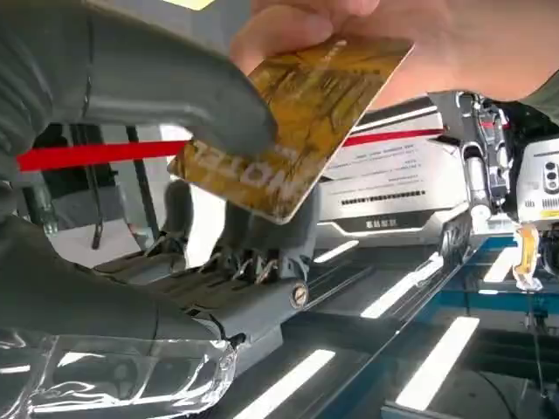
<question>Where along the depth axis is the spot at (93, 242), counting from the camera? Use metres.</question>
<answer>1.381 metres</answer>
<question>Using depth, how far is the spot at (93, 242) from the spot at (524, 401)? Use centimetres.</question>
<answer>346.3 centimetres</answer>
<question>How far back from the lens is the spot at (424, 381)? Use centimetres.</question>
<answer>261.7 centimetres</answer>
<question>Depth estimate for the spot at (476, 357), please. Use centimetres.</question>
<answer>310.0 centimetres</answer>
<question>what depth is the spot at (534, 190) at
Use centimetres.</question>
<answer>157.1 centimetres</answer>
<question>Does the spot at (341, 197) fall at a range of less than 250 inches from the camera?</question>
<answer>Nope</answer>
